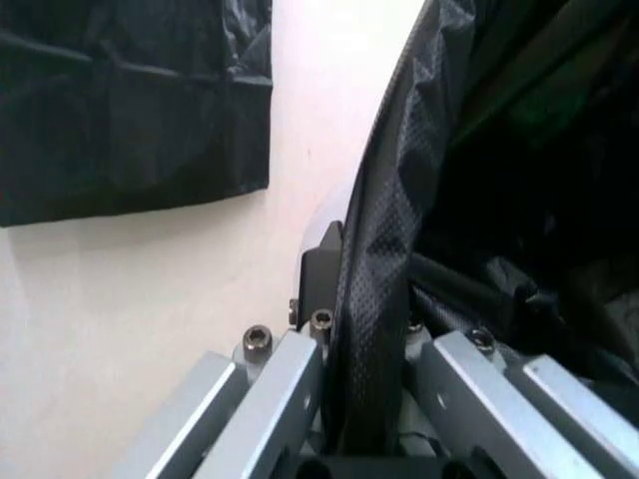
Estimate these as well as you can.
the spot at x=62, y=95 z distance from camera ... 12 inches
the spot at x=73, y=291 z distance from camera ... 15 inches
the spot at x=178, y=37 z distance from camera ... 14 inches
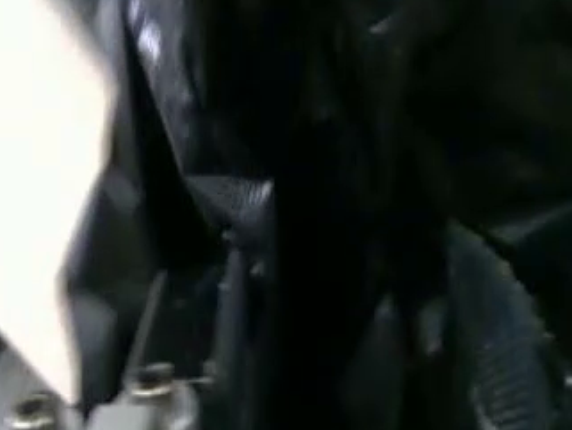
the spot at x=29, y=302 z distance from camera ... 30 inches
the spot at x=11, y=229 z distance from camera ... 28 inches
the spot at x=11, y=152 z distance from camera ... 25 inches
